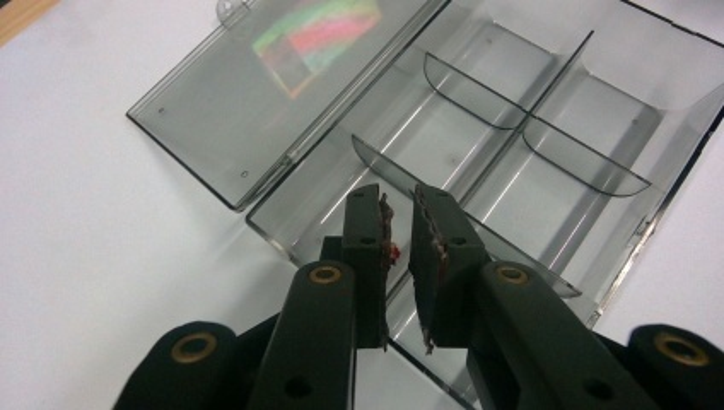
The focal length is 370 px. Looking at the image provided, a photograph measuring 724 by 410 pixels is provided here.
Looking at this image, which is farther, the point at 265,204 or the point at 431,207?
the point at 265,204

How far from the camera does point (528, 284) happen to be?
0.068m

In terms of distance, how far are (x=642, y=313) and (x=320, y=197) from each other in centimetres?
16.0

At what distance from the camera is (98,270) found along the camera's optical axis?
192mm

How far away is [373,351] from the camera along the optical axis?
0.169 metres

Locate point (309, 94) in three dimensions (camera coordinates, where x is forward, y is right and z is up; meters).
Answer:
(0.216, -0.030, 0.064)

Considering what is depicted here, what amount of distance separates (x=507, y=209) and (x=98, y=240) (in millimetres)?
215

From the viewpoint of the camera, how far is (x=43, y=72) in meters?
0.237

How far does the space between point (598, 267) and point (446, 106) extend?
0.360ft

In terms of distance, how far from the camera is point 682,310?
0.165m

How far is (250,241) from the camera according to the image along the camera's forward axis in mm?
191

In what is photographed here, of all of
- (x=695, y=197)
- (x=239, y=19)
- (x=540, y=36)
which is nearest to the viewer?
(x=695, y=197)

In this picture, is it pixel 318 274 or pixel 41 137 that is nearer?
pixel 318 274

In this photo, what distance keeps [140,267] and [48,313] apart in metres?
0.050

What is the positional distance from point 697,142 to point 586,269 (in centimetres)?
6.7

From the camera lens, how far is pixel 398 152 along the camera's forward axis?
0.198 metres

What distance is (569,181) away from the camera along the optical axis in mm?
185

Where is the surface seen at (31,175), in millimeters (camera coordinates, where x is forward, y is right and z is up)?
(213, -191, 18)

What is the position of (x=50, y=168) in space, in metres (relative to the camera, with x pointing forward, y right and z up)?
(0.213, -0.181, 0.022)

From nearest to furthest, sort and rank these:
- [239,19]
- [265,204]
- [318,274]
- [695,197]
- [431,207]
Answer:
[318,274] → [431,207] → [265,204] → [695,197] → [239,19]

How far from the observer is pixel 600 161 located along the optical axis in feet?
0.548

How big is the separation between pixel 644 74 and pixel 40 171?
33.8 cm

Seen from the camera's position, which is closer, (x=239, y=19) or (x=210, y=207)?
(x=210, y=207)
